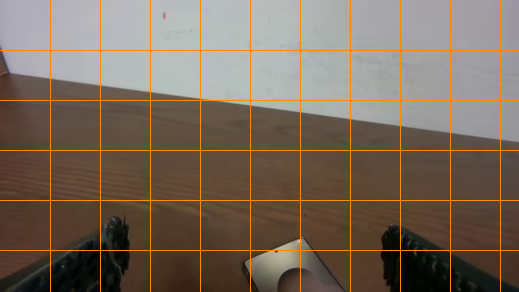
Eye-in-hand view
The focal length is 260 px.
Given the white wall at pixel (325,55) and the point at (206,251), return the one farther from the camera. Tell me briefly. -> It would be the white wall at pixel (325,55).
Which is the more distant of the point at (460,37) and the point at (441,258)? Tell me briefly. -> The point at (460,37) is deeper.
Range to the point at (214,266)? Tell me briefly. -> 0.264 metres or so.
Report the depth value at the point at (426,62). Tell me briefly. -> 0.577 metres.
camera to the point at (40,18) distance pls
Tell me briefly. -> Estimated at 0.533 metres.
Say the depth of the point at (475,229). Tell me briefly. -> Roughly 0.364 metres.
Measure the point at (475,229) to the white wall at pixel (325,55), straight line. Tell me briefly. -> Estimated: 0.407 metres.
